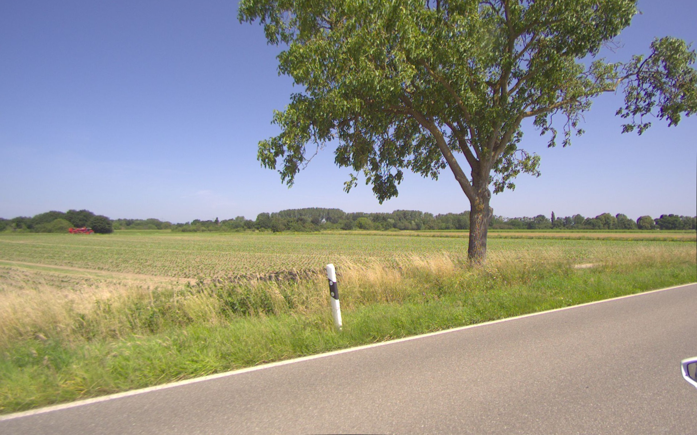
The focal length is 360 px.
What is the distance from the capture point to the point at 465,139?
1079 centimetres

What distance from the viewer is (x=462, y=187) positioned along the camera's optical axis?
1152 centimetres

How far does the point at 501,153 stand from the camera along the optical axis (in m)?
13.6

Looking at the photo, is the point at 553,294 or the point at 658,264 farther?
the point at 658,264

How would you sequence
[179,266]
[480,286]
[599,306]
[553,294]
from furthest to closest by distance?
[179,266] → [480,286] → [553,294] → [599,306]

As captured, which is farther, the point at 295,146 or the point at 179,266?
the point at 179,266

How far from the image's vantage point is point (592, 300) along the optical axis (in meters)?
7.69

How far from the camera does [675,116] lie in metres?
11.7

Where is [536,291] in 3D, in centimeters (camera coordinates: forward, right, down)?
(741, 384, 143)

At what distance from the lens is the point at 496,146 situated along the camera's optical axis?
11.6 m

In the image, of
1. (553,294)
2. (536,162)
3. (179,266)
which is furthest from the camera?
(179,266)

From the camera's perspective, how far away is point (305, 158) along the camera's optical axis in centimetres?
849

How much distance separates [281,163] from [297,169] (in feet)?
3.50

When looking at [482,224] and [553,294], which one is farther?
[482,224]

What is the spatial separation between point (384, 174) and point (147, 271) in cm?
1469

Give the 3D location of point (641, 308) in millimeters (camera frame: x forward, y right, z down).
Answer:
(6752, 5490, 1608)

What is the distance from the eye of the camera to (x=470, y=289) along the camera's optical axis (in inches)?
333

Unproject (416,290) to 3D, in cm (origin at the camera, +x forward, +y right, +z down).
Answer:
(816, 149, 155)

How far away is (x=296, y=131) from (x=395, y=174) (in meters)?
4.59

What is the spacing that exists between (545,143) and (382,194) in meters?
6.99

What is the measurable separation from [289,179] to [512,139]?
9.24 metres

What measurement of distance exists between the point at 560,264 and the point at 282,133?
30.8 feet

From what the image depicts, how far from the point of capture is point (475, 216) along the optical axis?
1163 cm
